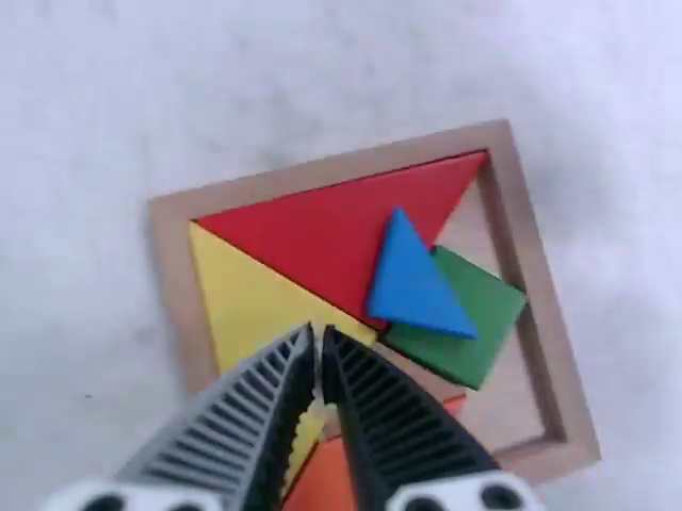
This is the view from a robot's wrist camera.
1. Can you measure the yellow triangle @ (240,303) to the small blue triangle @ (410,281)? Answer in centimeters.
Straight line: 5.0cm.
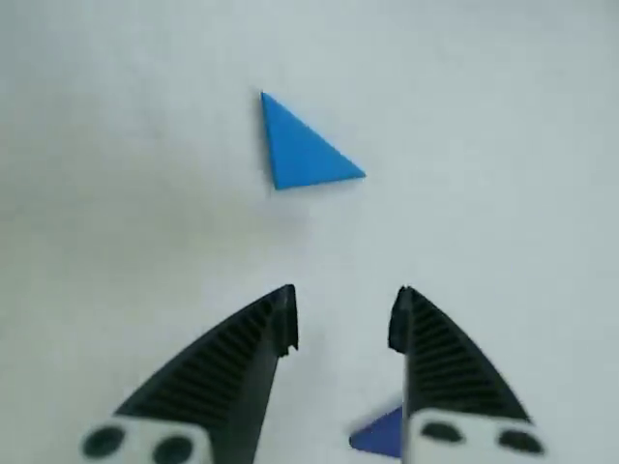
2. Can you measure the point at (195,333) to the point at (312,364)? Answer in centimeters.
Straight line: 5.0cm.
